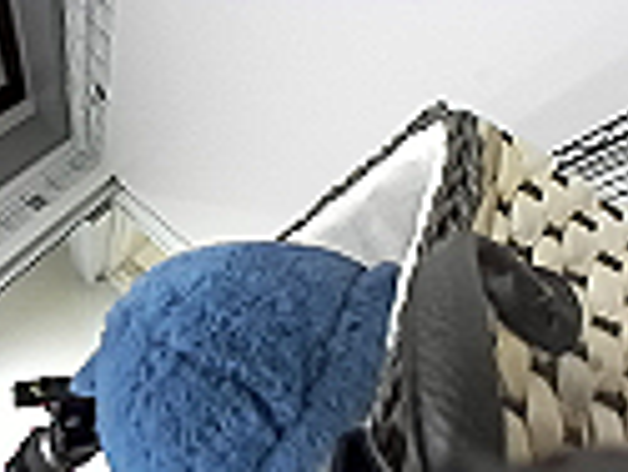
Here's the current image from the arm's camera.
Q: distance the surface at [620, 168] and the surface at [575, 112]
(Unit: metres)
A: 0.096 m.
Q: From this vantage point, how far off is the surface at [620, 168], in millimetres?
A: 581 mm.
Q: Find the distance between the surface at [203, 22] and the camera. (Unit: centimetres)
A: 83.8 cm.
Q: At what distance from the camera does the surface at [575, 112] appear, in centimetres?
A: 58.4 cm.
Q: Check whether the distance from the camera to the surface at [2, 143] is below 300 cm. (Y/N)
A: Y.
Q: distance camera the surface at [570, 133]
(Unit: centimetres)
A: 60.6 cm.
